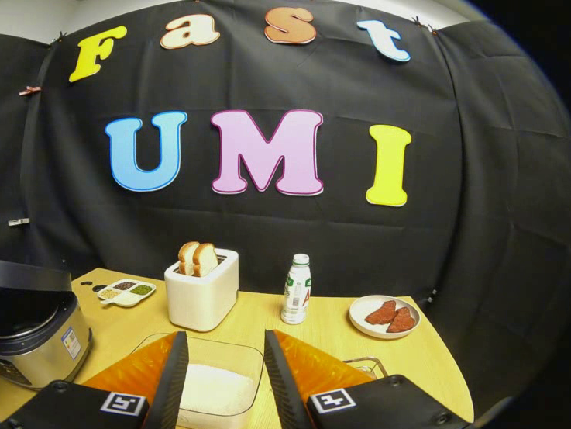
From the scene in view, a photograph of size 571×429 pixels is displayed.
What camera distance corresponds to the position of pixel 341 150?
794 millimetres

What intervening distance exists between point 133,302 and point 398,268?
35.41 inches

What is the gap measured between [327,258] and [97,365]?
0.751m

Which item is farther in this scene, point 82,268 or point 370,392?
point 82,268

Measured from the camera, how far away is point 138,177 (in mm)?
746

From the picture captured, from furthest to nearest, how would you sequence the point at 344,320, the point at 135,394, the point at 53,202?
the point at 53,202 → the point at 344,320 → the point at 135,394

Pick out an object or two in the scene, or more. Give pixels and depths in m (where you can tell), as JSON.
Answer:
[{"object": "yellow wooden table", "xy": [270, 321], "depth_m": 0.591}, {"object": "rice cooker", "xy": [29, 337]}, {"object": "toaster", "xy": [201, 288], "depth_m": 0.470}]

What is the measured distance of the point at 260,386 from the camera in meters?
0.351

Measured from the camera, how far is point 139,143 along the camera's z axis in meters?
0.730

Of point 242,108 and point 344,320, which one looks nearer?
point 344,320

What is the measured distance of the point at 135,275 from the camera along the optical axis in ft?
2.578

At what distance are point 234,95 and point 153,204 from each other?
0.511 meters

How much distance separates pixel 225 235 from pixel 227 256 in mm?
195

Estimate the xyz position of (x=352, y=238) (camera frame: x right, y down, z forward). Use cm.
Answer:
(23.2, 9.0, 83.8)

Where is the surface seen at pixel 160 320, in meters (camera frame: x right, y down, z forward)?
(-0.289, 0.296, 0.500)

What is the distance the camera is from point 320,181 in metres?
0.803

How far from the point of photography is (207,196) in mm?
780

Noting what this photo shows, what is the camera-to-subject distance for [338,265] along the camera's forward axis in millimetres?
849
